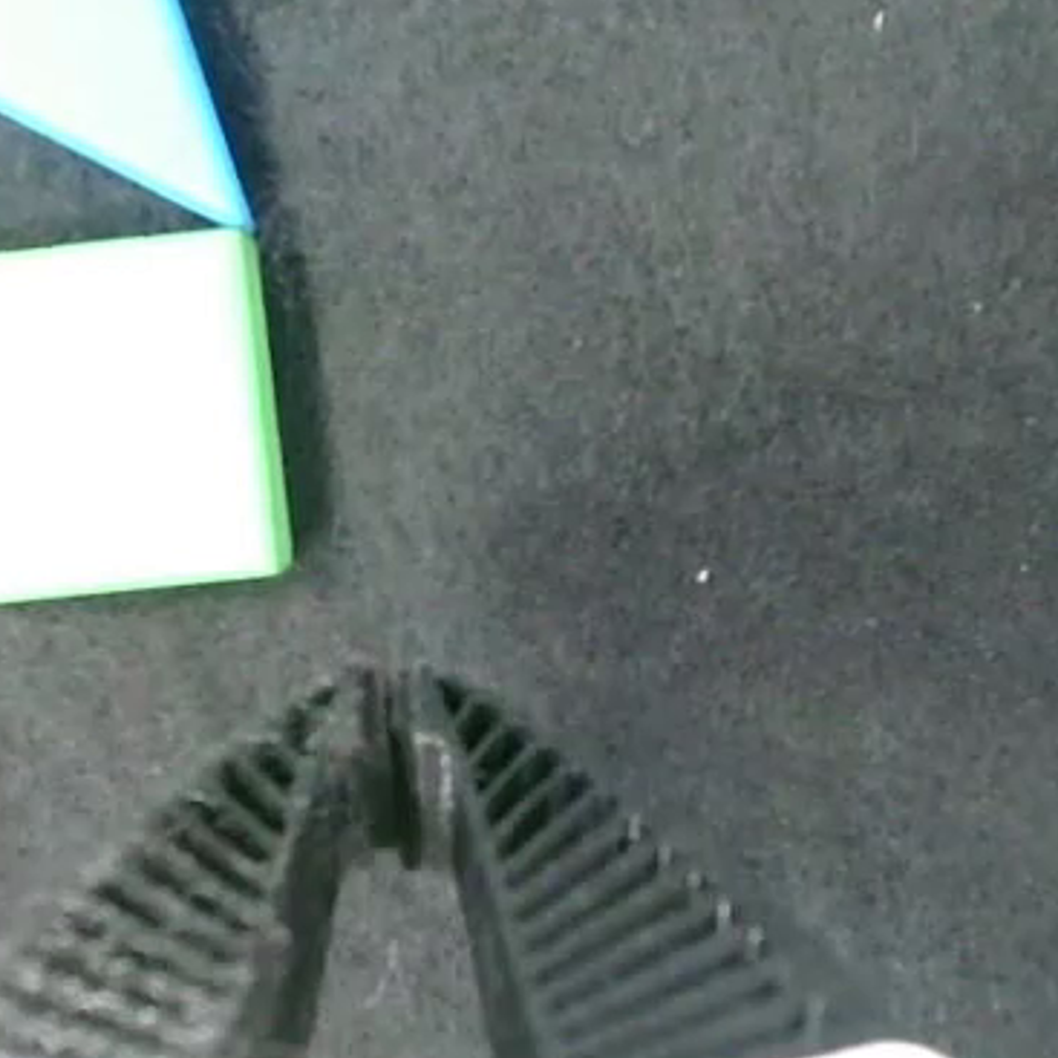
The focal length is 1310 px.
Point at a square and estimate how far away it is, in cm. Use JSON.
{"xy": [93, 402], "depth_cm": 13.2}
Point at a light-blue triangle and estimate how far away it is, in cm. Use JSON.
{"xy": [47, 21], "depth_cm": 12.8}
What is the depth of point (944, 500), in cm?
13.7
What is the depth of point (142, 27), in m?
0.13
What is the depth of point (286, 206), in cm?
13.8
